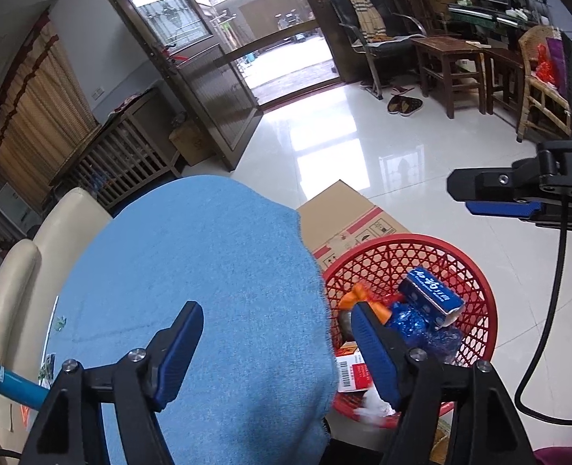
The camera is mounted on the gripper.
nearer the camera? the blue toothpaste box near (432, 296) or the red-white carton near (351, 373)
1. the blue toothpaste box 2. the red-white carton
2
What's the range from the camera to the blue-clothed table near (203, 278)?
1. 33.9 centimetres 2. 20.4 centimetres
1
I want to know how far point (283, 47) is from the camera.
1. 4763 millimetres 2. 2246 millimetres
2
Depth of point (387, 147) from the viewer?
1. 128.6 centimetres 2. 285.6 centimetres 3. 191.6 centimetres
1
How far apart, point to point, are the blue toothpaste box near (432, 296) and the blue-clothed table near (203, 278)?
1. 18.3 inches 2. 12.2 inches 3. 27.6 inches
2
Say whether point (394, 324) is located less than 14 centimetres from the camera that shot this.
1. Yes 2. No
2
